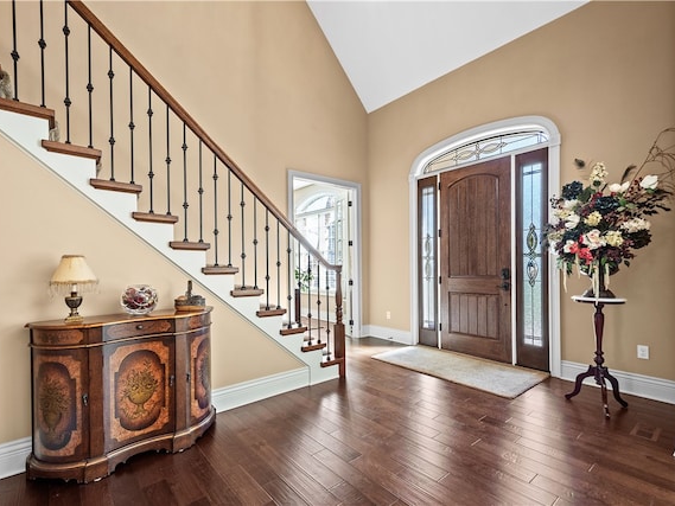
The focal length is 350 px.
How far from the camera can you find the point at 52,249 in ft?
7.12

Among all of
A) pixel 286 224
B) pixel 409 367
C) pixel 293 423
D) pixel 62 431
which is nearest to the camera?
pixel 62 431

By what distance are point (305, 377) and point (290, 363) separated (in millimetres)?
245

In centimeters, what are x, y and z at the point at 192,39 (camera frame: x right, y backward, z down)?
(-159, -382, -234)

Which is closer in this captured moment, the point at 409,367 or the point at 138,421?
the point at 138,421

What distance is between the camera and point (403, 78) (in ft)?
16.5

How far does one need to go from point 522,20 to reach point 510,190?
71.4 inches

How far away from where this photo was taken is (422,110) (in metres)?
5.01

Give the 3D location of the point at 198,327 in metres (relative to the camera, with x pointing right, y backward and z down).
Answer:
(-0.99, -2.47, 0.53)

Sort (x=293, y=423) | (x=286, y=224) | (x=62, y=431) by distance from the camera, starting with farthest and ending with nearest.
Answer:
(x=286, y=224), (x=293, y=423), (x=62, y=431)

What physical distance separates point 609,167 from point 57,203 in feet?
15.0

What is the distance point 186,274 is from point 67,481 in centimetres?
142

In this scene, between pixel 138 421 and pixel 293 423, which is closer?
pixel 138 421

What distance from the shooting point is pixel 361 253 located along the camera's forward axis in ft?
18.2

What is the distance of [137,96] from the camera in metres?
3.45

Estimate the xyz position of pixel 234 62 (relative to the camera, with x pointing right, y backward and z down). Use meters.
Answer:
(-1.22, -4.13, -2.26)

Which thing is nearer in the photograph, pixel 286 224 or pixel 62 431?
pixel 62 431

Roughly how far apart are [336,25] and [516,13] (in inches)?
89.5

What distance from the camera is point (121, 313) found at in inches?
95.0

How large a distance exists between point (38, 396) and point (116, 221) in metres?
1.15

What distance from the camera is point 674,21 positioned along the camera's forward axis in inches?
122

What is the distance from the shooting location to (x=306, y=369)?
347cm

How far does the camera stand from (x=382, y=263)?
5.51 m
